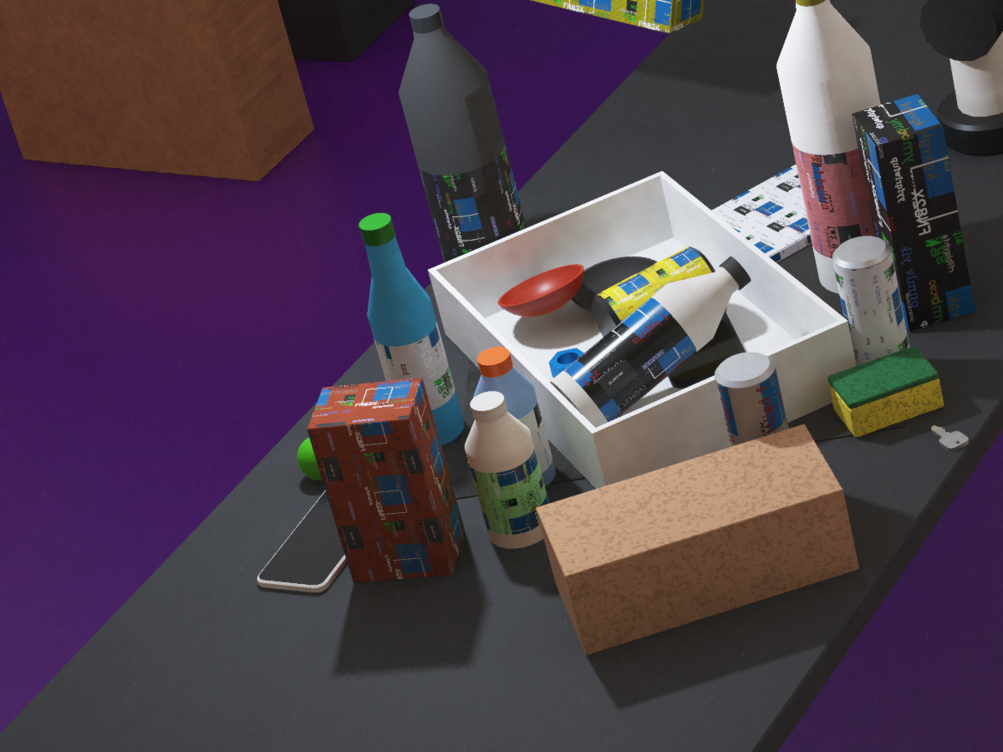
### What is the depth value of the box near <915, 208>? Use a full sentence.
Relative to the camera, the box near <915, 208> sits at a depth of 3.03 metres.

### Camera-to-bowl near <543, 292> range? Use a full sentence.
The distance from the camera to the bowl near <543, 292> comes out to 3.26 metres.

### How much is the distance from the bottle near <457, 140> to pixel <880, 610>? Use a full sentence.
Between the bottle near <457, 140> and pixel <880, 610>, the distance is 1.20 metres.

### Find the distance between pixel <943, 602> and the camera. Use a full sentence.
Pixel <943, 602> is at a depth of 4.14 metres.

### What's the z-distance of the bottle near <457, 140> from the camera? Use a full sentence.
The distance from the camera to the bottle near <457, 140> is 3.20 metres.

